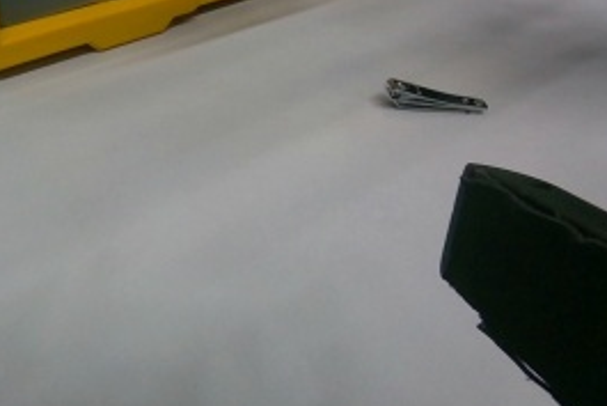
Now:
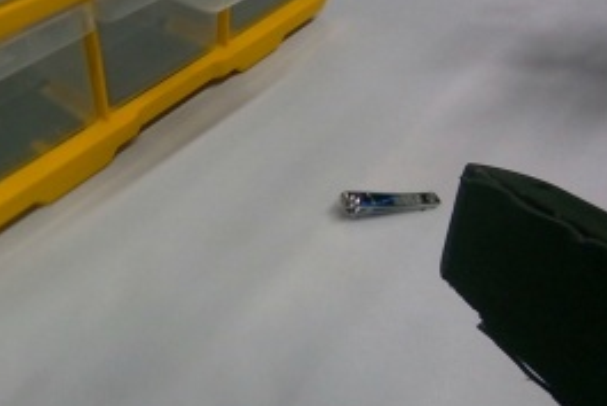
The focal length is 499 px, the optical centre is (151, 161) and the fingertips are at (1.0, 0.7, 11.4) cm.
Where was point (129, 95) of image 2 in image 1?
out of view
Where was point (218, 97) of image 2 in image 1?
[278, 2]
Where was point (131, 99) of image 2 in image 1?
out of view
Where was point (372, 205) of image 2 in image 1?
[418, 94]
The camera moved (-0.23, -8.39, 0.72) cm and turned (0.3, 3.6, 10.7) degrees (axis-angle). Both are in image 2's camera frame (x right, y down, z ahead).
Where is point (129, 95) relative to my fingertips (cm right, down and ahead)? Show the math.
Same point in image 1: out of view, so can't triangulate
Estimated depth ≈ 33.1 cm
Right of the camera = (x - centre x) × depth / focal length = (129 - 151) × 33.1 / 499 = -1.5 cm
Down from the camera = (y - centre y) × depth / focal length = (95 - 161) × 33.1 / 499 = -4.4 cm
From the fingertips = (right, down, depth) - fingertips = (-1.5, -4.4, 33.1) - (1.0, 0.7, 11.4) = (-2.5, -5.1, 21.7) cm
Is that point where the fingertips would close? no
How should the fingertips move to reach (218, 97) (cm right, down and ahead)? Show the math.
Same point in image 1: (278, 2)
Lens distortion: small
With the camera's turn undone = (278, 2) rotated by (-0.3, -3.6, -10.7) degrees = (214, -11)
Shift in y = -11 - 97 = -108 px
Pixels from centre = -11 - 161 = -172 px
Depth = (focal length × move down - pixels from centre × move ahead) / shift = (499 × (-8.39) - (-172) × 0.72) / (-108) = (-4186.61 - (-123.84)) / (-108) = -4062.77 / (-108) = 37.6 cm
Right of the camera = (x - centre x) × depth / focal length = (218 - 151) × 37.6 / 499 = 5.0 cm
Down from the camera = (y - centre y) × depth / focal length = (97 - 161) × 37.6 / 499 = -4.8 cm
From the fingertips = (right, down, depth) - fingertips = (5.0, -4.8, 37.6) - (1.0, 0.7, 11.4) = (4.0, -5.5, 26.2) cm
Is that point where the fingertips would close? no
